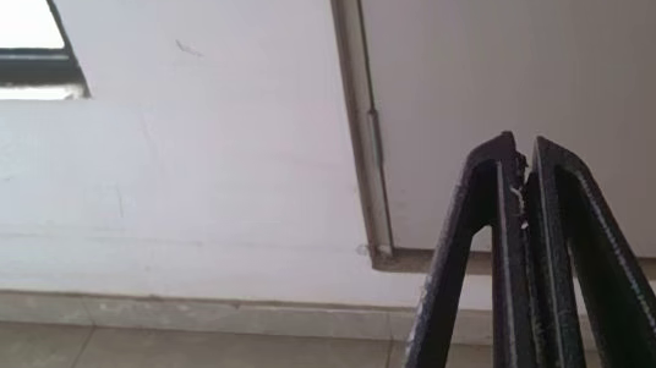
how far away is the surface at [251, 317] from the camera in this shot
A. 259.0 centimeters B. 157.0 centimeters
B.
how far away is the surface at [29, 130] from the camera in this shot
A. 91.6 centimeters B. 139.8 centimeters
B.
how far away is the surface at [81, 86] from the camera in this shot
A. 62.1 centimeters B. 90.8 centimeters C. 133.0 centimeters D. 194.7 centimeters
C.
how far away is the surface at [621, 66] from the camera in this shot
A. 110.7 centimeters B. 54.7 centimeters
A.
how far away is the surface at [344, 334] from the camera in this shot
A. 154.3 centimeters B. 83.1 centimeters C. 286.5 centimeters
A.
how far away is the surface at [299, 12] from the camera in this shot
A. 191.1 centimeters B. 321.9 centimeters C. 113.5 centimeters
C.
